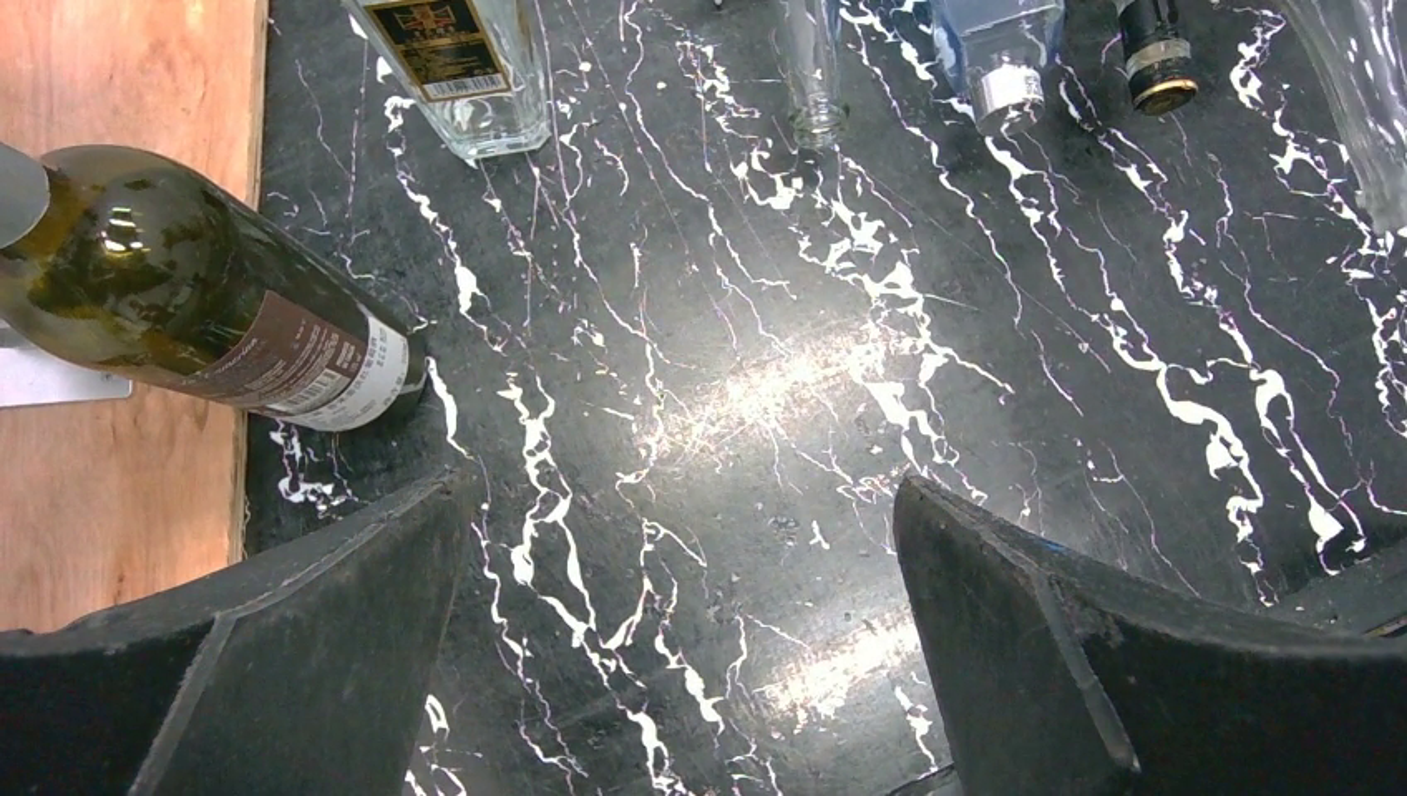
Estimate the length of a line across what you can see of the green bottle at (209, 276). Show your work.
Physical span ≈ 7.1 cm
Opposite edges: (178, 391), (231, 196)
Span in pixels = √((231 - 178)² + (391 - 196)²) = 202 px
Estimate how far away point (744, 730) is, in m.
0.370
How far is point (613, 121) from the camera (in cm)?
43.1
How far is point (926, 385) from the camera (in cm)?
39.8
